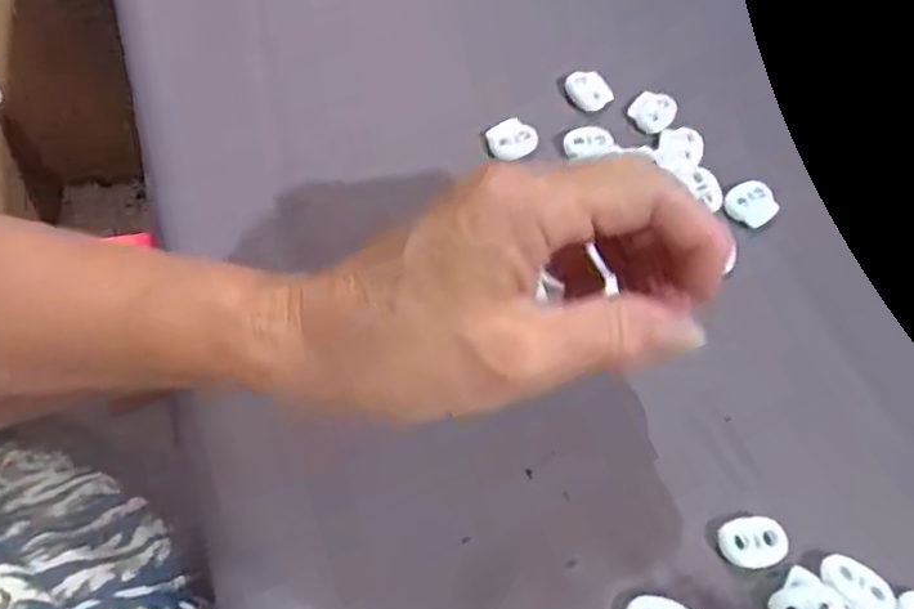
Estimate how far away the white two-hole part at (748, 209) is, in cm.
31.3
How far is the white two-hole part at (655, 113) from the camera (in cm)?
33.7
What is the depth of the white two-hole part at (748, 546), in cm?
24.4
